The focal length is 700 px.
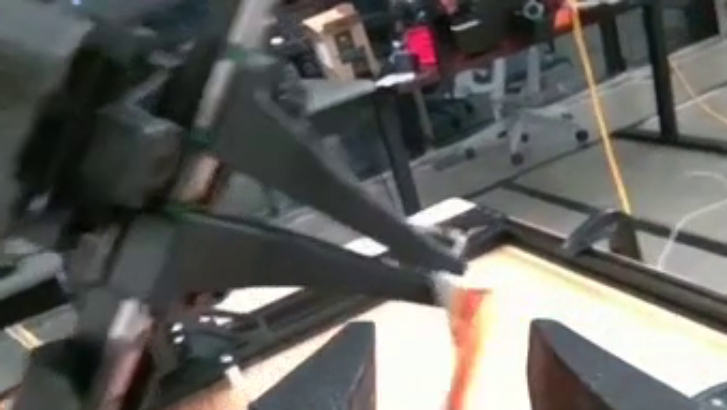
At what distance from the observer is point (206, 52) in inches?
7.43

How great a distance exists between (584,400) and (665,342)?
1.550 feet

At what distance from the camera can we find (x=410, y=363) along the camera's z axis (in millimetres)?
582

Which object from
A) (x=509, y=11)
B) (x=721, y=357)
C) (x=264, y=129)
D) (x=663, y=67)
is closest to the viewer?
(x=264, y=129)

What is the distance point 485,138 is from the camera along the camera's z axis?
168.20 inches

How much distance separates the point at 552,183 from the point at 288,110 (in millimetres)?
3402

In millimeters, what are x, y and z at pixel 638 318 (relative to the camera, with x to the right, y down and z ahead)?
(219, 91, 542)

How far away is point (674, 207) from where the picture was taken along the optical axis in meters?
2.87

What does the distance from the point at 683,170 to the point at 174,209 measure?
11.173ft

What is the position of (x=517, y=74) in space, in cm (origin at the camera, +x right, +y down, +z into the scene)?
(88.9, -74.8, 397.9)

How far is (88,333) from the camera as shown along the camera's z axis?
0.20 m

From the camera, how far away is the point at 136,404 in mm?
229

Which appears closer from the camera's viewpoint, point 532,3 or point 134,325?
point 134,325

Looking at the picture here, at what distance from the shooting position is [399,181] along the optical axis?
3.12 m

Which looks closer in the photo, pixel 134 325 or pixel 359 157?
pixel 134 325

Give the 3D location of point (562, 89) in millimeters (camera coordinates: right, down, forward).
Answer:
(1249, -721, 4313)

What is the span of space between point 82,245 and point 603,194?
318.5cm

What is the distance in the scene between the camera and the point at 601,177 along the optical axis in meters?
3.35

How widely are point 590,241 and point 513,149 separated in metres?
3.28

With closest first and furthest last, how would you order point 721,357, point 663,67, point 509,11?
point 721,357 < point 509,11 < point 663,67

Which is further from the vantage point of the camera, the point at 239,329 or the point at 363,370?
the point at 239,329

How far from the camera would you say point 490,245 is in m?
0.75

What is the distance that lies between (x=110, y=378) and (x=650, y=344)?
422 mm
